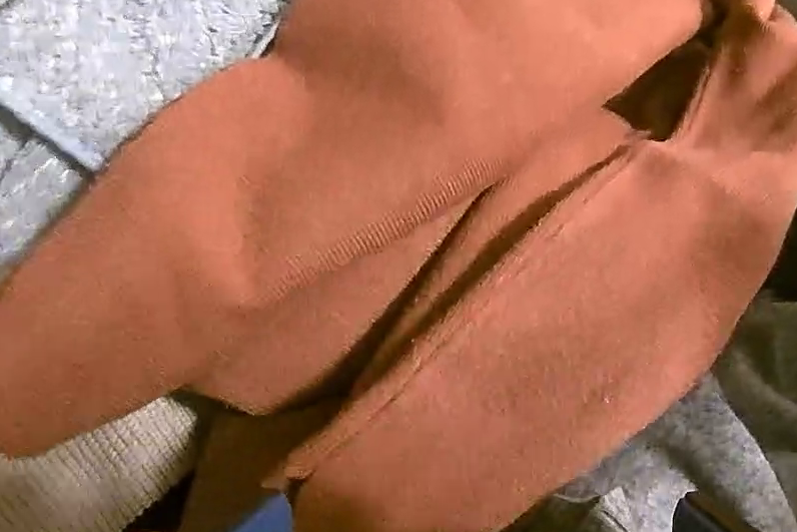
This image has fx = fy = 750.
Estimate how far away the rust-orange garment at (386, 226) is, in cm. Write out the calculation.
Real size ≈ 17.4 cm
Edge pixels: (235, 66), (603, 456)
Size in the image = √((603 - 235)² + (456 - 66)²) = 536 px
Depth = focal length · real size / size in the image = 750 · 17.4 / 536 = 24.3 cm
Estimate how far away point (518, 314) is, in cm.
24.0
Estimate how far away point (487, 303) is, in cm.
23.9
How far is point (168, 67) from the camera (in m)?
0.221
